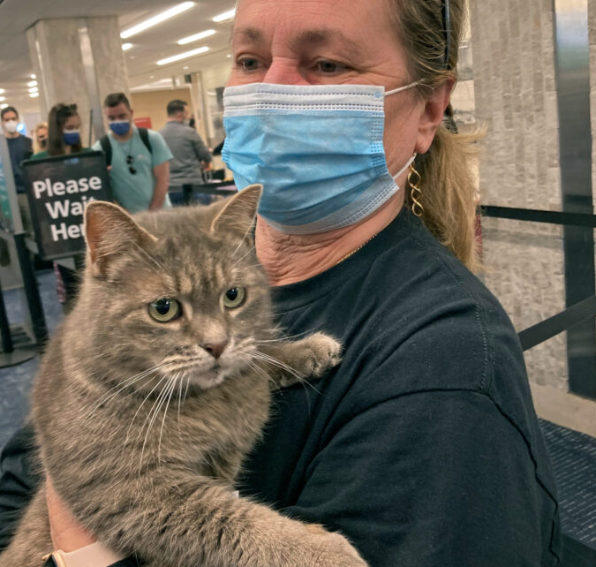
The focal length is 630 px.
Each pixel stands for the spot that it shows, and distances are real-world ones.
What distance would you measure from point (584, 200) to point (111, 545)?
2710 mm

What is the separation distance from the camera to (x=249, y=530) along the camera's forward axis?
44.3 inches

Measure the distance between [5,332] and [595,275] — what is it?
477 cm

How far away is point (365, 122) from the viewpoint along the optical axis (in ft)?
4.58

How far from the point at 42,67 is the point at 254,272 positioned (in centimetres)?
1174

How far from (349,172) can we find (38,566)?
1.07 meters

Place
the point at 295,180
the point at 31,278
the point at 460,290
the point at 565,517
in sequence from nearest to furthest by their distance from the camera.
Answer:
the point at 460,290
the point at 295,180
the point at 565,517
the point at 31,278

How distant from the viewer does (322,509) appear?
103cm

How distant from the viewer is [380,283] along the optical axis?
120 cm

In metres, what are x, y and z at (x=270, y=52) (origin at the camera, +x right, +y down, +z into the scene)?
(-0.06, -0.50, 1.36)

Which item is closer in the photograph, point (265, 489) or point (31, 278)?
point (265, 489)

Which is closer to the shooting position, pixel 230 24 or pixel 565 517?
pixel 230 24

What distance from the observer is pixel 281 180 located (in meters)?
1.42

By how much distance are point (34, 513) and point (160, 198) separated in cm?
451

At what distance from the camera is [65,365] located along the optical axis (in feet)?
4.48

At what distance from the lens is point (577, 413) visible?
3397mm

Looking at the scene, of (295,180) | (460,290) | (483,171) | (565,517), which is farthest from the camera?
(483,171)

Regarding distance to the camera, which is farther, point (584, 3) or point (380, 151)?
point (584, 3)

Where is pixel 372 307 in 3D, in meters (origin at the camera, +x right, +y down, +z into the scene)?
(0.14, 0.05, 1.18)

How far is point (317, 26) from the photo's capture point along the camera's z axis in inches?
48.8

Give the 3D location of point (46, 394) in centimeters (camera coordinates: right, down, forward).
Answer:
(-57, 25, 142)

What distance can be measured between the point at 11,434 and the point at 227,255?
3.41m

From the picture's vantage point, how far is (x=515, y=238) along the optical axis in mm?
3440
